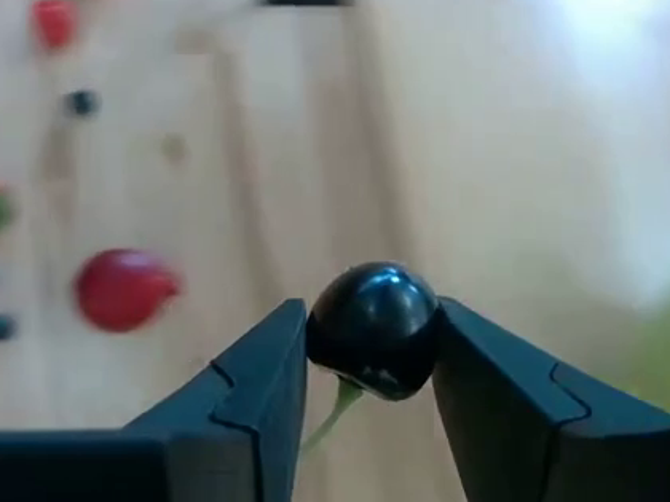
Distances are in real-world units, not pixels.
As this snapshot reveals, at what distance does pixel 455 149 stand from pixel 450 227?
34mm

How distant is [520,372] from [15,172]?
320 mm

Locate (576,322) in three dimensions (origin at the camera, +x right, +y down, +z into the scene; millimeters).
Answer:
(100, 30, 217)

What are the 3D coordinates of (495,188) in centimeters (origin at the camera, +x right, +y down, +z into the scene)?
(6.7, -2.6, 21.9)

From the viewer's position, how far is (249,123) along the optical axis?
1.142 feet

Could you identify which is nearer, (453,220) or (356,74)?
(453,220)

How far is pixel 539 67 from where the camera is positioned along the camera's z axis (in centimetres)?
23.8

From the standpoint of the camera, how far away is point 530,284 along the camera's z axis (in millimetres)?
215

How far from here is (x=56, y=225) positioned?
0.30m

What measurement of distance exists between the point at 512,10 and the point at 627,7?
0.07 metres

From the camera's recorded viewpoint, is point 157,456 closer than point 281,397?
Yes

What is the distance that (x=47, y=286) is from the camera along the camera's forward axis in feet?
0.97

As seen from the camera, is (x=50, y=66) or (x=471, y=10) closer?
(x=471, y=10)

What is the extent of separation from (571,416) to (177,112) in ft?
1.06

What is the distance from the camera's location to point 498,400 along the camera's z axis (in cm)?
7.7

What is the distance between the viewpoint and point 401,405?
1.118 feet

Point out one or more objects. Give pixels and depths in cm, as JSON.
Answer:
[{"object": "dark berry", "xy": [372, 332], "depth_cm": 9.1}]

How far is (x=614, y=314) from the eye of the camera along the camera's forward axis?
0.22 meters
